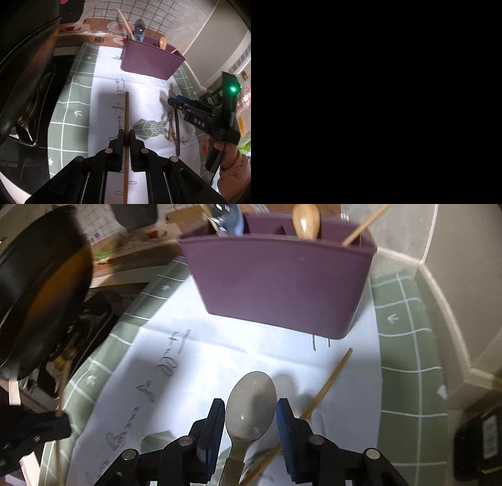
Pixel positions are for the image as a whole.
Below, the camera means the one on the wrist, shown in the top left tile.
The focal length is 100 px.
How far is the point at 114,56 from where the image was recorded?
0.984ft

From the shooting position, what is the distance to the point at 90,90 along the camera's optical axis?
207 millimetres

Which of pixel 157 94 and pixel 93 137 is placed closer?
pixel 93 137

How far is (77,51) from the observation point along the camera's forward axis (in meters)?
0.267

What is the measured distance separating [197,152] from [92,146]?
287 millimetres

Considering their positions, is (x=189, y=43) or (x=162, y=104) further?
(x=189, y=43)

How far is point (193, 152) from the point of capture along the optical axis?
20.2cm

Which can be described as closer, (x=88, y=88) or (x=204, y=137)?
(x=88, y=88)

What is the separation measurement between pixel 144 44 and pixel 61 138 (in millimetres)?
262

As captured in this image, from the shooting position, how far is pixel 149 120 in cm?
21.9

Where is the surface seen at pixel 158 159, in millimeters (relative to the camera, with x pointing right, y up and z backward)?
(26, -42, -65)

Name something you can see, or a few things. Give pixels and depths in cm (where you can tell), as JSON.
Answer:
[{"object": "wooden chopstick", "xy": [126, 119]}, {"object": "printed mat", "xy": [106, 81], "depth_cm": 23.3}]

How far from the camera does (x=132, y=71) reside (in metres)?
0.277

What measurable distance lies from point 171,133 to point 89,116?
0.196 meters

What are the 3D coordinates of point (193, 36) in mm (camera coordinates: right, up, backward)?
(302, 311, -267)

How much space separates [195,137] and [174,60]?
0.242 m

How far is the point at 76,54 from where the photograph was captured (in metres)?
0.245

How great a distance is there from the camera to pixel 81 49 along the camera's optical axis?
0.832 ft
